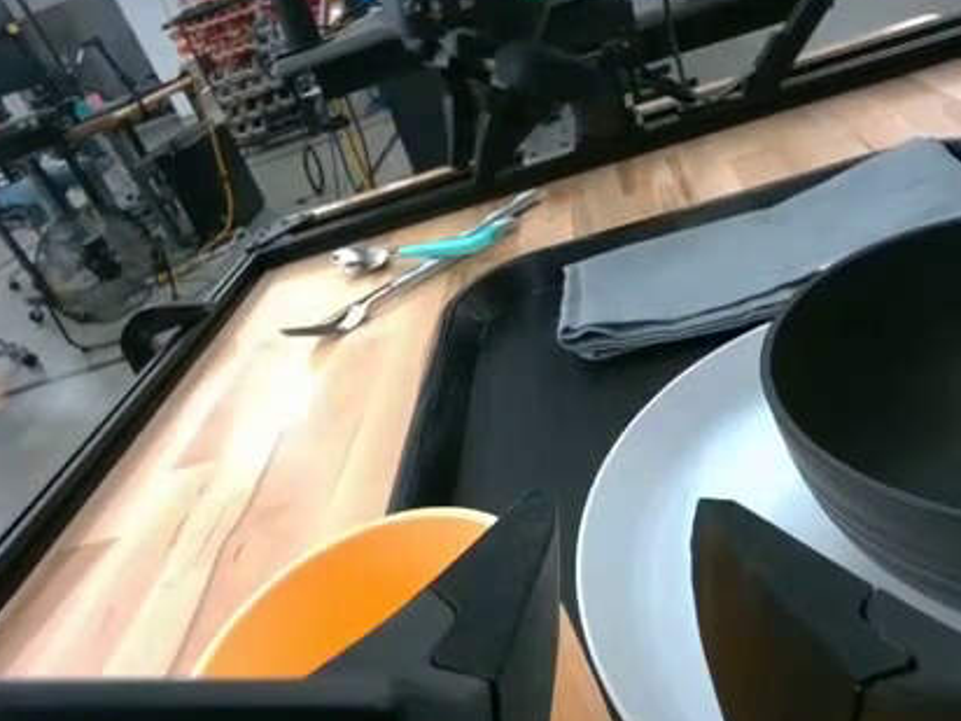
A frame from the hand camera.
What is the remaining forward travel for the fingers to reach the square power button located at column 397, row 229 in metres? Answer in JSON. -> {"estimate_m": null}
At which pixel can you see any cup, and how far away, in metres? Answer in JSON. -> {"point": [341, 596], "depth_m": 0.191}
